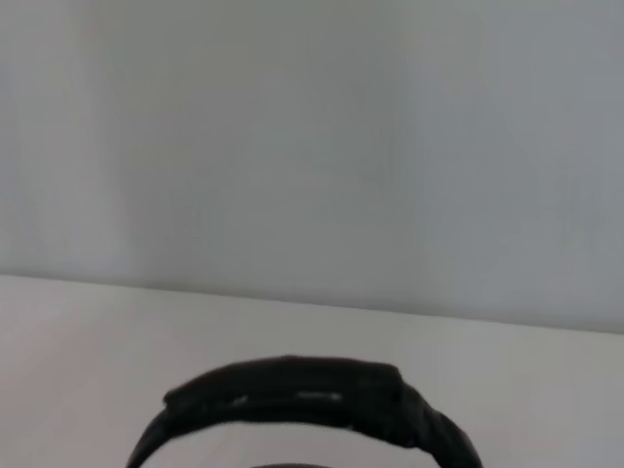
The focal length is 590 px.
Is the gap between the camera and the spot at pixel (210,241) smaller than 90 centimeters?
yes
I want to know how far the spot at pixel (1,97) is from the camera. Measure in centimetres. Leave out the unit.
54
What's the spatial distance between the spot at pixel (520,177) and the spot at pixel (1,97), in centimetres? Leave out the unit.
45
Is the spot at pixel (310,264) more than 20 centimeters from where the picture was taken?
yes
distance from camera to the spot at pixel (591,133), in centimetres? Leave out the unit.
37
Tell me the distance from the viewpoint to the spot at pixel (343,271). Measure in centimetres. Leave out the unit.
49
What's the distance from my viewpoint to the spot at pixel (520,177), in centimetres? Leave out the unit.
40
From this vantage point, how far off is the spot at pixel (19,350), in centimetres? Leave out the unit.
49
